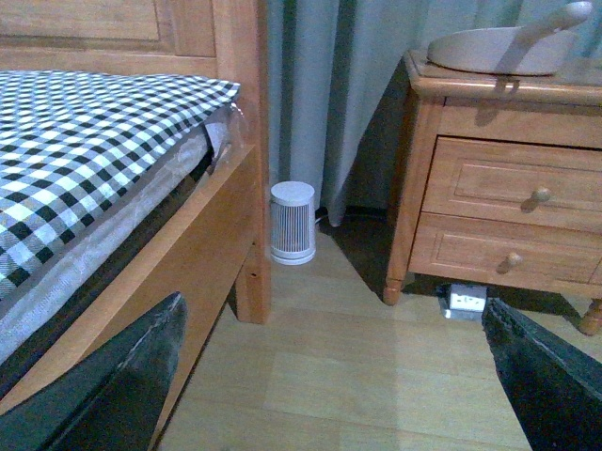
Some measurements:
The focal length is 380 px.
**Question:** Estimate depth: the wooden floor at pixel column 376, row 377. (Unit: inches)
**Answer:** 28.0 inches

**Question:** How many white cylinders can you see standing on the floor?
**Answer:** Just one

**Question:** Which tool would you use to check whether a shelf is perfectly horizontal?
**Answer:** A spirit level

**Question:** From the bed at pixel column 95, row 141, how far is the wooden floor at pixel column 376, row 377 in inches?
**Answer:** 24.6 inches

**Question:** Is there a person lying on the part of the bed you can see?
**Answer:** No

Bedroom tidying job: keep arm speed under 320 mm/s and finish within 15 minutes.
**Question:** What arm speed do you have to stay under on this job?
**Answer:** 320 mm/s

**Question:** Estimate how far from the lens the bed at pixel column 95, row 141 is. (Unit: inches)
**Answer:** 11.3 inches

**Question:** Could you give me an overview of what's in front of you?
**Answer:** I'm looking at a bedroom with a wood-framed bed on the left, covered in a dark and white checkered fabric. On the right is a wooden chest of drawers with a large greyish, pan-like object on top. A bluish curtain hangs at the back, with a white cylinder on the floor in front of it.

